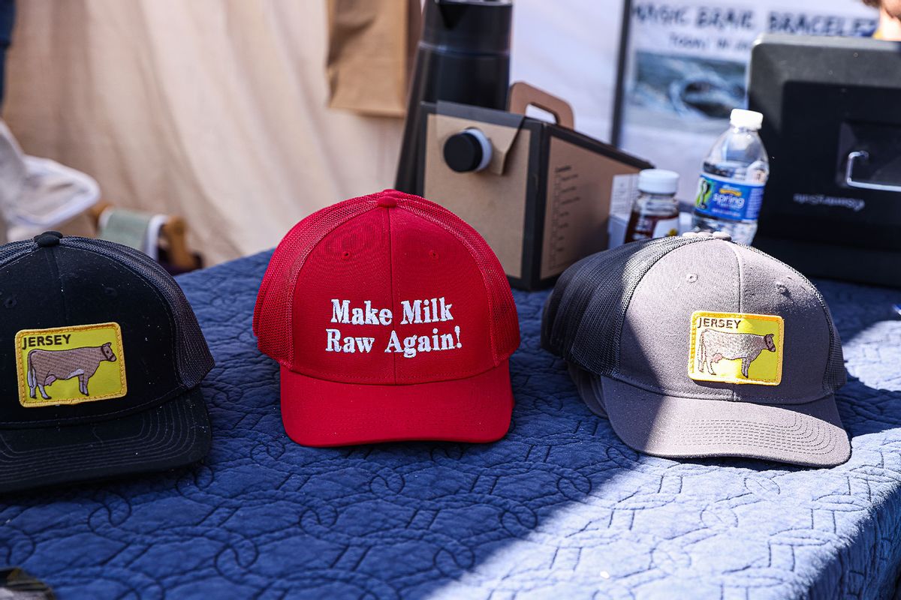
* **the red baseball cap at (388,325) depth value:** 37.7 inches.
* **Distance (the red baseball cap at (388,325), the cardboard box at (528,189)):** 13.2 inches.
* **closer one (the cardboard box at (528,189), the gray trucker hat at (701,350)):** The gray trucker hat.
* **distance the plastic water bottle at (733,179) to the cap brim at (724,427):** 14.0 inches.
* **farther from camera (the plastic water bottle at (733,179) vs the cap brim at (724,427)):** The plastic water bottle.
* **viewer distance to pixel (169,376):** 36.6 inches.
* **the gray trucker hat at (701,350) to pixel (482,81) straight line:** 20.7 inches.
